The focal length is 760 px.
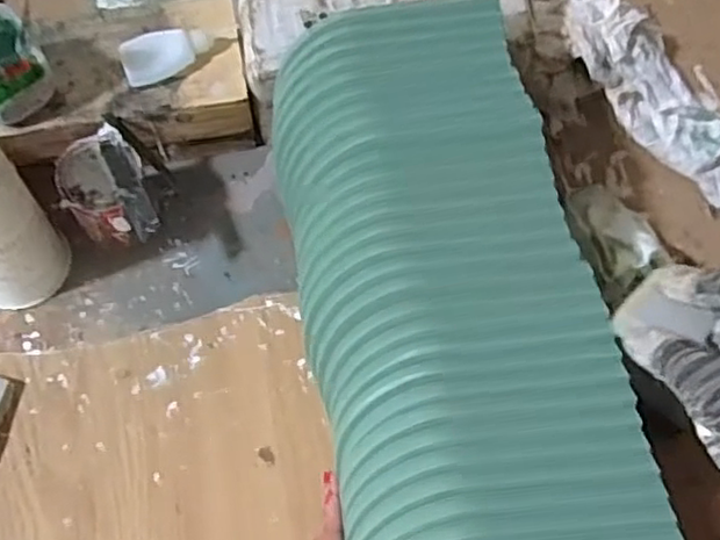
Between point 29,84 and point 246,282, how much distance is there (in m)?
0.218

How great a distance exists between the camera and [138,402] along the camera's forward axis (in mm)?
570

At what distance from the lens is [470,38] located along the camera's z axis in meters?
0.554

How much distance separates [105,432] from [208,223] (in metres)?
0.193

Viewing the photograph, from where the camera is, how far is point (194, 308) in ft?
2.001

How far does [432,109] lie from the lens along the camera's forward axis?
1.725 ft

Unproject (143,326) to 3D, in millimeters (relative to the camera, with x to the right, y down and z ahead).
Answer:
(-175, 47, 602)

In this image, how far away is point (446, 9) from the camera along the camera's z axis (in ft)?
1.859

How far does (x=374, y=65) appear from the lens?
21.20 inches

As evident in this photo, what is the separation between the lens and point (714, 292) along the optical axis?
39.9cm

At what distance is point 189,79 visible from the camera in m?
0.619

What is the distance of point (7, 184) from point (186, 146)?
0.180m

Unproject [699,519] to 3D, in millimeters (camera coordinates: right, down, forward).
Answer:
(239, 179, 539)

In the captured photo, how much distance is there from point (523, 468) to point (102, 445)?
1.017 ft

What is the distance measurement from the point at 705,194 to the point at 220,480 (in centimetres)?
46.4

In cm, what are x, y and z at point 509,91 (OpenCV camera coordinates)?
(9.9, -11.8, 53.4)

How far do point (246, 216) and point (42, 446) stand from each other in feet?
0.806

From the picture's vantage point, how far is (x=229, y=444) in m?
0.556
